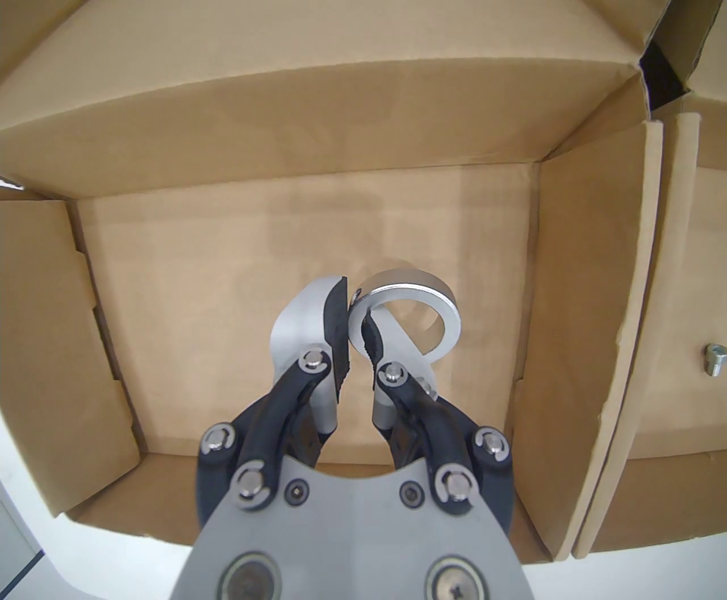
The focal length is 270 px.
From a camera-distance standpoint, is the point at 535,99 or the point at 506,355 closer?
the point at 535,99

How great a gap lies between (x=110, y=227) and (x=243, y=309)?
10.4 cm

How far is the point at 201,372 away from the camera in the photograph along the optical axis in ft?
0.631

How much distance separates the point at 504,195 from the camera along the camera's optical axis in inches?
5.83

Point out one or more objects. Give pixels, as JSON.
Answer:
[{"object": "ring", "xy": [412, 294]}]

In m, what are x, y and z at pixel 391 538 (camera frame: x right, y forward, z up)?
(0.007, 0.051, -0.046)

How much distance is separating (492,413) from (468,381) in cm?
3.1

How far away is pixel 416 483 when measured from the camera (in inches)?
2.39

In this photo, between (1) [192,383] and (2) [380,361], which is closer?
(2) [380,361]

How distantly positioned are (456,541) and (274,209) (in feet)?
0.541

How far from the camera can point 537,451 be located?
0.498 ft

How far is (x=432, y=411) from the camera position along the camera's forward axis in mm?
78

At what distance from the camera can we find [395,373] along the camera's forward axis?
9.1 cm

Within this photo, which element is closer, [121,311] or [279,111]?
[279,111]

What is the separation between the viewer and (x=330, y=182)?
6.06 inches

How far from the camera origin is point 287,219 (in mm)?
161

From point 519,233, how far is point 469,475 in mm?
139

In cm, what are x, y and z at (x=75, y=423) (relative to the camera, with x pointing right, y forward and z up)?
(-18.8, 16.8, -8.1)
